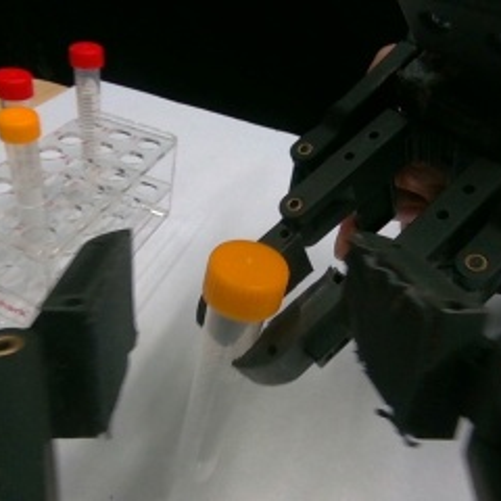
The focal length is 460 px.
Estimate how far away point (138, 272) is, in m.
0.324
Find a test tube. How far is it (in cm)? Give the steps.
Location: (17, 126)
Edges: (14, 106), (40, 235)
Size in pixels = √((40 - 14)² + (235 - 106)²) = 132 px
Real size ≈ 6.6 cm
Distance from the camera = focal length · real size / size in pixels = 460 · 6.6 / 132 = 23.0 cm
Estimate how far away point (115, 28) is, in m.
1.158
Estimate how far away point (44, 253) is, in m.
0.226
